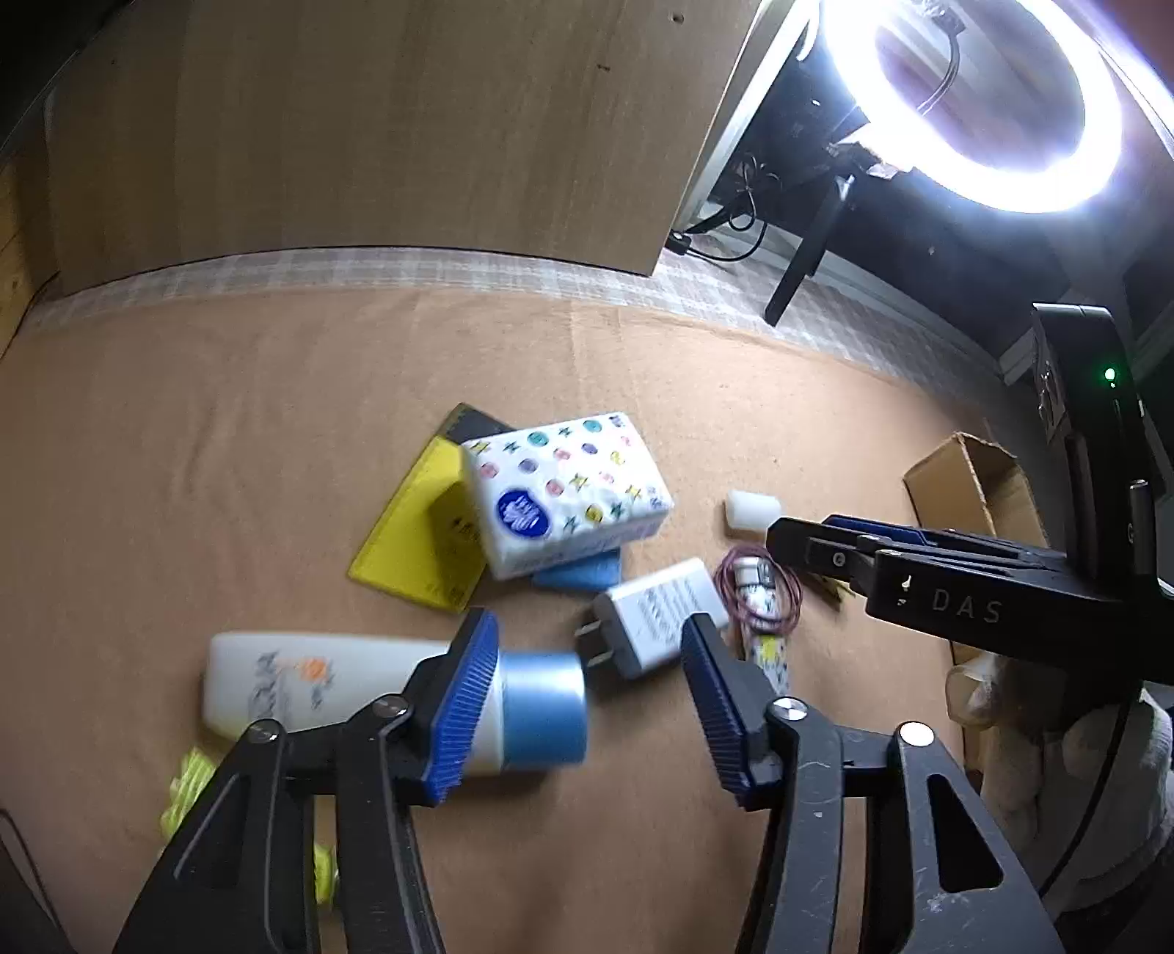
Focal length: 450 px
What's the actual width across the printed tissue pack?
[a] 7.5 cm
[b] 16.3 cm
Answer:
[a]
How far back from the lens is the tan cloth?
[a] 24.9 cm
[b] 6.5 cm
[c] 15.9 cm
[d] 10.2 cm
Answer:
[c]
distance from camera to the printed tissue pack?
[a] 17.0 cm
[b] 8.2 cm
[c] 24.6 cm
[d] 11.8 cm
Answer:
[a]
